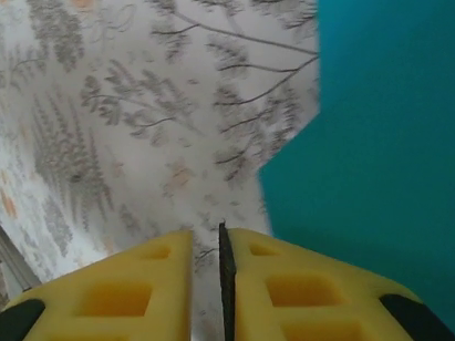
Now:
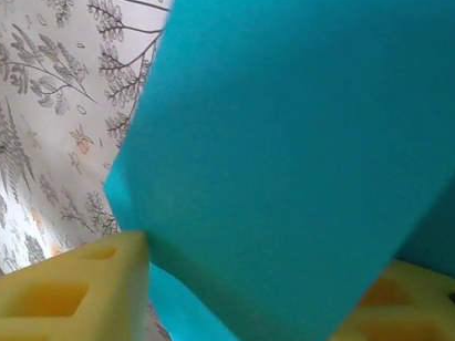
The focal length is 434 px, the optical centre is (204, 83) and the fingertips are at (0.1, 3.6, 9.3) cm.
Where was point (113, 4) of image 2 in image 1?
[239, 44]
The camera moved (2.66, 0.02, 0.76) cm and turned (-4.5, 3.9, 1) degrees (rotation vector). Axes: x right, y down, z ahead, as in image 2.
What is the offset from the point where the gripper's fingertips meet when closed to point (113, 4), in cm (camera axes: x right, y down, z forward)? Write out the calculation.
Match in image 1: (239, 44)
Lens distortion: small
Corrected for the turn = (239, 44) rotated by (4.5, -3.9, -1) degrees = (209, 9)
Disparity in x = 209 - 113 = 96 px
Pixels from centre = 209 - 204 = 5 px
Depth = (focal length · move right - pixels from centre · move ahead) / disparity = (434 · 2.66 - 5 · 0.76) / 96 = (1154.44 - 3.8) / 96 = 1150.64 / 96 = 12.0 cm
Right of the camera = (x - centre x) · depth / focal length = (113 - 204) · 12.0 / 434 = -2.5 cm
Down from the camera = (y - centre y) · depth / focal length = (4 - 83) · 12.0 / 434 = -2.2 cm
From the fingertips = (right, down, depth) - fingertips = (-2.5, -2.2, 12.0) - (0.1, 3.6, 9.3) = (-2.6, -5.8, 2.7) cm
Would closing now pinch that exact spot? no
